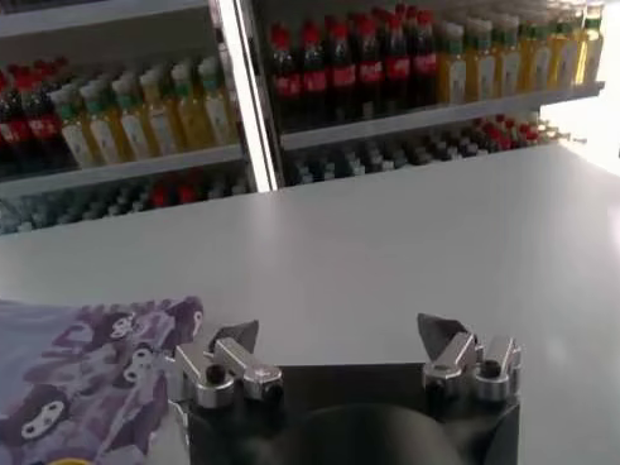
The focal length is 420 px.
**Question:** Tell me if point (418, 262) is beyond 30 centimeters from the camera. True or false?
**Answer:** True.

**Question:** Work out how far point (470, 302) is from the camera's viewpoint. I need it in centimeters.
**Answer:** Depth: 34.1 centimeters.

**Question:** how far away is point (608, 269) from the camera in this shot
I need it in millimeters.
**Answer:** It's 349 millimeters away.

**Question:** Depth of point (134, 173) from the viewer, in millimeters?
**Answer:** The depth is 1117 millimeters.

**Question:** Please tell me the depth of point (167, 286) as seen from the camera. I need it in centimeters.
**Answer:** That's 43.2 centimeters.

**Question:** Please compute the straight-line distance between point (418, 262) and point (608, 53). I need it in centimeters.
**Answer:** Estimated: 117.7 centimeters.

